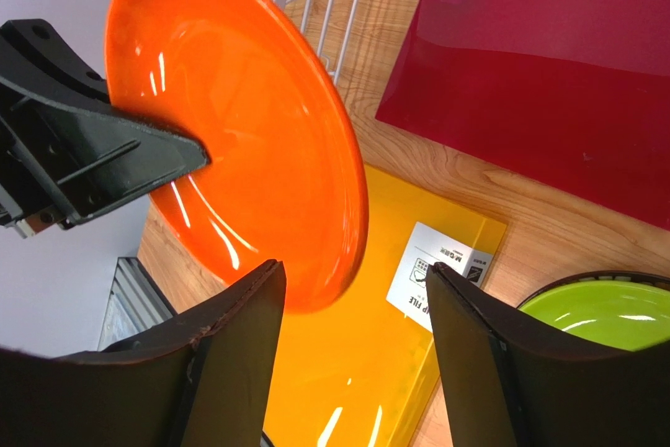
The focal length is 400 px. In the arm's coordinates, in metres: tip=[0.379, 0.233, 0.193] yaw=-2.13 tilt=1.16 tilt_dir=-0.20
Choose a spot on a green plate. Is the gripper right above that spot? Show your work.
Green plate: at (620, 314)
Spot straight below the gripper: (353, 268)
Offset right in the picture ≈ 0.064 m
Offset up in the picture ≈ -0.025 m
Picture right, in the arm's axes = (cos(yaw), sin(yaw)) = (cos(-2.13), sin(-2.13)) = (-0.531, -0.848)
Picture up, in the arm's axes = (-sin(yaw), cos(yaw)) = (0.848, -0.531)
Move = offset right × picture right + offset up × picture up = 0.064 × (-0.531, -0.848) + (-0.025) × (0.848, -0.531) = (-0.055, -0.041) m
New position = tip + move = (0.379, 0.233) + (-0.055, -0.041) = (0.324, 0.192) m
Distance to move = √((-0.055)² + (-0.041)²) = 0.069 m
Lined up (within 0.02 m)? 0.069 ≥ 0.02, so no
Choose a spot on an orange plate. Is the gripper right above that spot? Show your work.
Orange plate: at (214, 70)
Spot straight below the gripper: (353, 268)
Offset right in the picture ≈ -0.047 m
Offset up in the picture ≈ 0.083 m
Picture right, in the arm's axes = (cos(yaw), sin(yaw)) = (cos(-2.13), sin(-2.13)) = (-0.531, -0.848)
Picture up, in the arm's axes = (-sin(yaw), cos(yaw)) = (0.848, -0.531)
Move = offset right × picture right + offset up × picture up = -0.047 × (-0.531, -0.848) + 0.083 × (0.848, -0.531) = (0.095, -0.004) m
New position = tip + move = (0.379, 0.233) + (0.095, -0.004) = (0.474, 0.229) m
Distance to move = √(0.095² + (-0.004)²) = 0.095 m
Lined up (within 0.02 m)? 0.095 ≥ 0.02, so no
